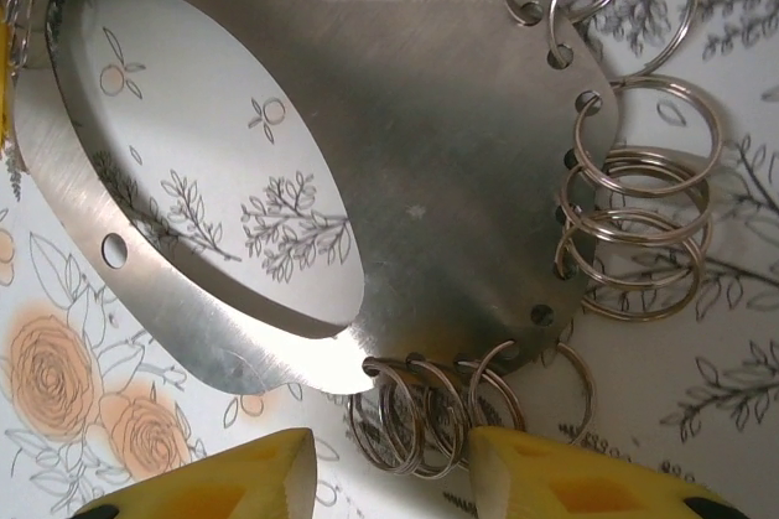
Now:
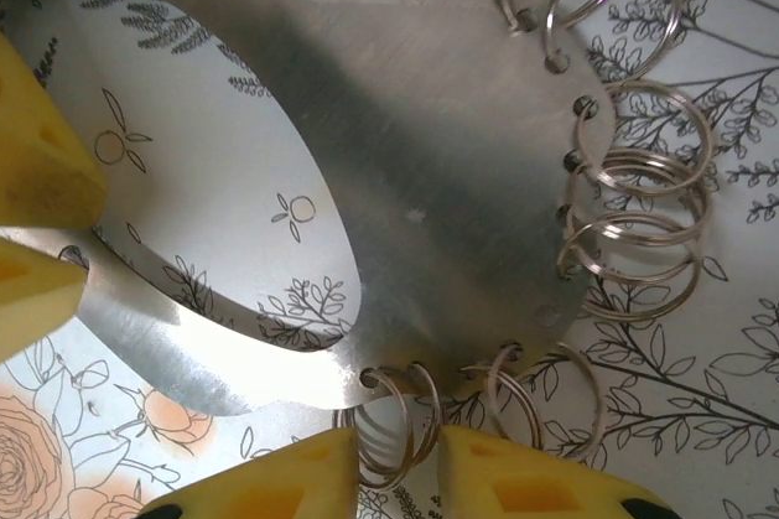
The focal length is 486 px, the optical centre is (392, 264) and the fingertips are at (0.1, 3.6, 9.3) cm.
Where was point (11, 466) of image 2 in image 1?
[54, 378]
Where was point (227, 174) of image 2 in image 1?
[209, 89]
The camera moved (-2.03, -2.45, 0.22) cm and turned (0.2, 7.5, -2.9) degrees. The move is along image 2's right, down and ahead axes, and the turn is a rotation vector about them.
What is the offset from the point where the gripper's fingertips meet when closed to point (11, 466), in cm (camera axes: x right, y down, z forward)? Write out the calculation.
Same point in image 1: (54, 378)
Lens distortion: small
Without the rotation = (54, 378) rotated by (-0.2, -7.5, 2.9) degrees = (-57, 372)
Disparity in y = 372 - 466 = -94 px
Pixels from centre = 372 - 264 = 108 px
Depth = (focal length * move down - pixels from centre * move ahead) / disparity = (486 * (-2.45) - 108 * 0.22) / (-94) = (-1190.7 - 23.76) / (-94) = -1214.46 / (-94) = 12.9 cm
Right of the camera ≈ -10.3 cm
Down from the camera ≈ 5.4 cm
Offset = (right, down, depth) - fingertips = (-10.3, 5.4, 12.9) - (0.1, 3.6, 9.3) = (-10.4, 1.8, 3.6) cm
Would the fingertips close on that exact spot? no
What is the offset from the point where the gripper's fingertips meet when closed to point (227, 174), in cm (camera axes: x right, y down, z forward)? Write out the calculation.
Same point in image 1: (209, 89)
Lens distortion: small
Without the rotation = (209, 89) rotated by (-0.2, -7.5, 2.9) degrees = (142, 69)
Disparity in y = 69 - 174 = -105 px
Pixels from centre = 69 - 264 = -195 px
Depth = (focal length * move down - pixels from centre * move ahead) / disparity = (486 * (-2.45) - (-195) * 0.22) / (-105) = (-1190.7 - (-42.9)) / (-105) = -1147.8 / (-105) = 10.9 cm
Right of the camera = (x - centre x) * depth / focal length = (227 - 392) * 10.9 / 486 = -3.7 cm
Down from the camera = (y - centre y) * depth / focal length = (174 - 264) * 10.9 / 486 = -2.0 cm
Offset = (right, down, depth) - fingertips = (-3.7, -2.0, 10.9) - (0.1, 3.6, 9.3) = (-3.8, -5.6, 1.6) cm
Would the fingertips close on that exact spot? no
